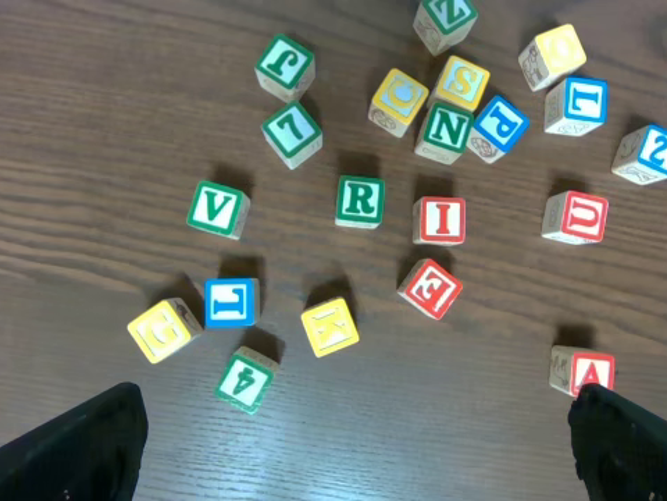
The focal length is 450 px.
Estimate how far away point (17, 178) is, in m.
0.31
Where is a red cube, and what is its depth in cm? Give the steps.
Location: (431, 288)
Endpoints: (410, 273), (450, 304)
Size in the image = √((450 − 410)² + (304 − 273)²) = 51 px
Physical size ≈ 3.4 cm
Depth = focal length × physical size / size in the image = 450 × 3.4 / 51 = 30.0 cm
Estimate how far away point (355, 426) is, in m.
0.32
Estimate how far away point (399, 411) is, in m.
0.32
